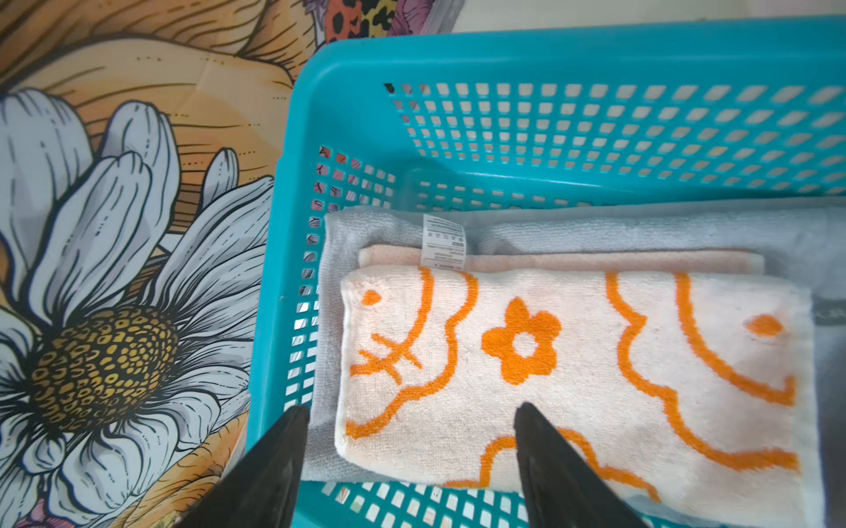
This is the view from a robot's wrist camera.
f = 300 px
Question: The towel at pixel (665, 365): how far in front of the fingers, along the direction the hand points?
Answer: approx. 6.1cm

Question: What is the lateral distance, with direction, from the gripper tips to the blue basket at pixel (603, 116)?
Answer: right 9.8cm

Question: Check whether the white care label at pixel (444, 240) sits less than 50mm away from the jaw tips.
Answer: no

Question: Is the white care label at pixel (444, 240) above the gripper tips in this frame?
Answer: yes

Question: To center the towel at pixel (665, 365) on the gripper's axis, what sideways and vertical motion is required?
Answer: right 14.5cm, then down 4.0cm

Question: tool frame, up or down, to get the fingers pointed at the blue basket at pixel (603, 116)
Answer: up

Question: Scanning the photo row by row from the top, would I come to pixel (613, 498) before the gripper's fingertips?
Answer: no

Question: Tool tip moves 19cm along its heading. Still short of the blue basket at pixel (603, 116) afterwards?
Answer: no

